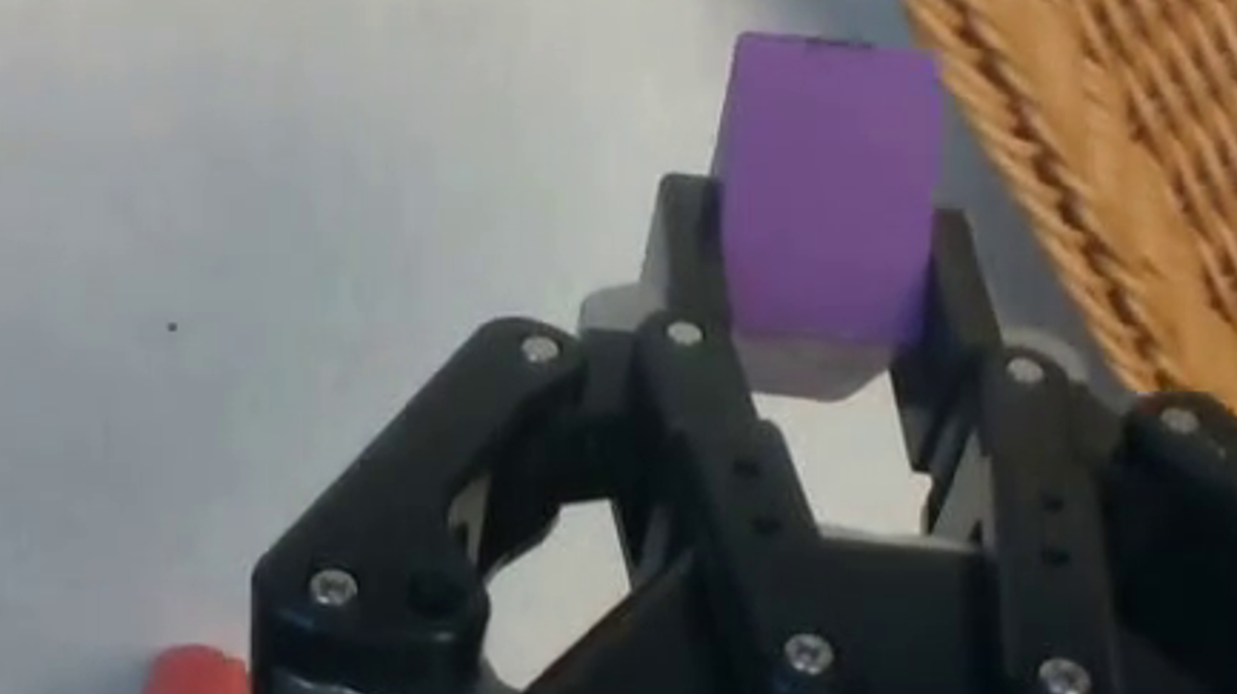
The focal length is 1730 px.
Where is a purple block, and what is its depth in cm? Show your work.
Position in the image: (829, 204)
Edges: (722, 208), (929, 231)
Span in the image = √((929 - 722)² + (231 - 208)²) = 208 px
True span ≈ 2.5 cm
Distance = focal length · true span / span in the image = 1730 · 2.5 / 208 = 20.8 cm
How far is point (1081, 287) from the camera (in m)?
0.354
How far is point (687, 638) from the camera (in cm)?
14.6
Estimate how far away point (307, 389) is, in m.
0.430
